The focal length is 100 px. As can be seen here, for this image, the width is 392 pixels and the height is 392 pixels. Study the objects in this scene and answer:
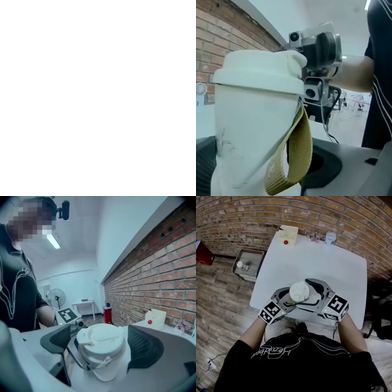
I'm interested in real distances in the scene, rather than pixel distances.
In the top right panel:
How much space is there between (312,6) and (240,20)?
105.25 inches

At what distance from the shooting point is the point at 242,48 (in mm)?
596

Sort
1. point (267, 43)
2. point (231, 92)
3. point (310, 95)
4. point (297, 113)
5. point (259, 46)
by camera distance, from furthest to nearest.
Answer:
point (267, 43)
point (259, 46)
point (310, 95)
point (297, 113)
point (231, 92)

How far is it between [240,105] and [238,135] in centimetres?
2.3

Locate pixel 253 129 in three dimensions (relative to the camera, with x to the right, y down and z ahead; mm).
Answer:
(-25, 21, 60)

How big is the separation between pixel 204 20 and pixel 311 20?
3.333 meters

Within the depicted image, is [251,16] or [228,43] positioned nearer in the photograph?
[228,43]

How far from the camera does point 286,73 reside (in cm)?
6.5

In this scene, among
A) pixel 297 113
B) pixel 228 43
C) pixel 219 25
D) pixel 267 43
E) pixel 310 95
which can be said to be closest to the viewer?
pixel 297 113

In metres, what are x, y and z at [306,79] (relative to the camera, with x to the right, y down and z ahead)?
(0.023, -0.033, 0.189)

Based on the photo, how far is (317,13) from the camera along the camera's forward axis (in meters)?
2.477

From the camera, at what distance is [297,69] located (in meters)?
0.073

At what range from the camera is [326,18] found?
266.5 cm

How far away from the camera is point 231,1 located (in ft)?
1.264

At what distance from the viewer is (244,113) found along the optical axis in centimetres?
5.6

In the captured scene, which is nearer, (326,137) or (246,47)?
(326,137)

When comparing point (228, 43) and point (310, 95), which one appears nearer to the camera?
point (310, 95)

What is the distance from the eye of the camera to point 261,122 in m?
0.061

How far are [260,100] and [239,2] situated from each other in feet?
2.405

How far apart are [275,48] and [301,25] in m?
0.996

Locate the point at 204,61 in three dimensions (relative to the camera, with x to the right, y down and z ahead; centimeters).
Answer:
(-44.1, -19.2, 33.8)

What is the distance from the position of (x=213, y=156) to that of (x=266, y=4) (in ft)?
3.068

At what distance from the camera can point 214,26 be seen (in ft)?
1.119
